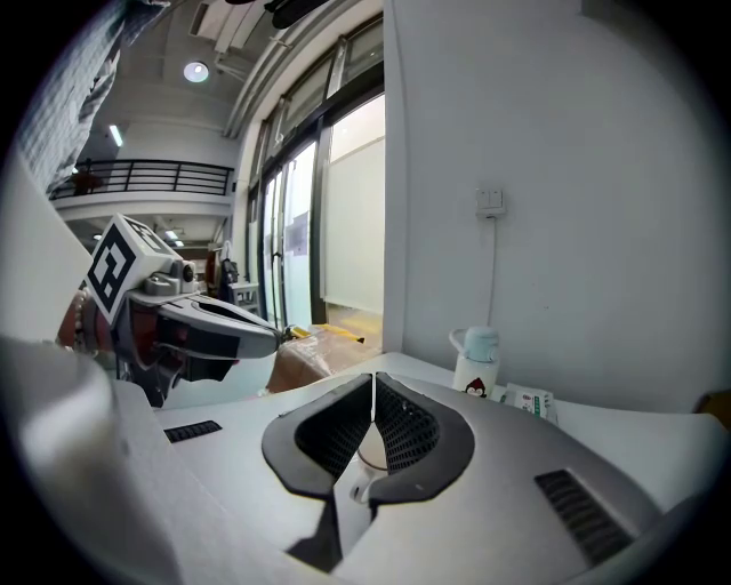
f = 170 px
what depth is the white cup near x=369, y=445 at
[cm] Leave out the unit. 23.5
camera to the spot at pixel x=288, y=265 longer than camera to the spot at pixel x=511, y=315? Yes
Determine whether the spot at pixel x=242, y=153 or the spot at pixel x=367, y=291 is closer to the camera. spot at pixel x=367, y=291
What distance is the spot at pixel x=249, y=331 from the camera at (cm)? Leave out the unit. 11.4
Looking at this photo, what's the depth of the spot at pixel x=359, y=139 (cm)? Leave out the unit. 108.9
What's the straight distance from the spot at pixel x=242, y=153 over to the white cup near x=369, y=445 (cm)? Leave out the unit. 457.0
